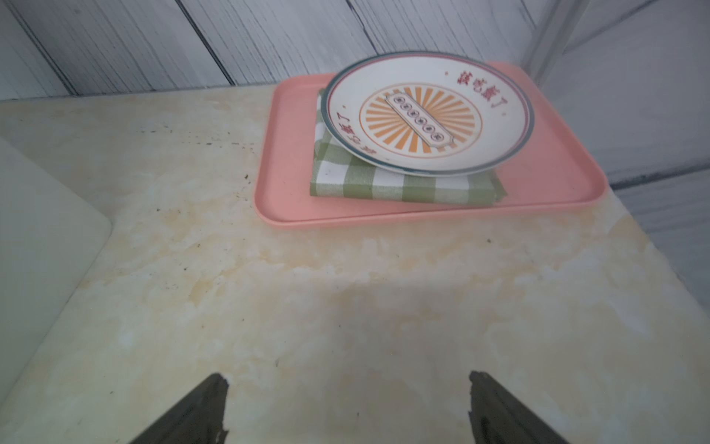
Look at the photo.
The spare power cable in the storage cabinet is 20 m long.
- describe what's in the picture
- A wrist or gripper camera view of a beige mottled tabletop with a pink tray holding a folded cloth and a decorated white plate, with two dark gripper tips at the bottom edge.
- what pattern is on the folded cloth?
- The cloth has a green and white checkered pattern.
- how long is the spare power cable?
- The spare power cable is 20 m long.
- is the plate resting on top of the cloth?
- Yes, it's on the cloth.
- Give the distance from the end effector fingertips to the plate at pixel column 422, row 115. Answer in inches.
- 8.9 in
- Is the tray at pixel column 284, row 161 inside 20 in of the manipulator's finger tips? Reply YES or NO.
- YES
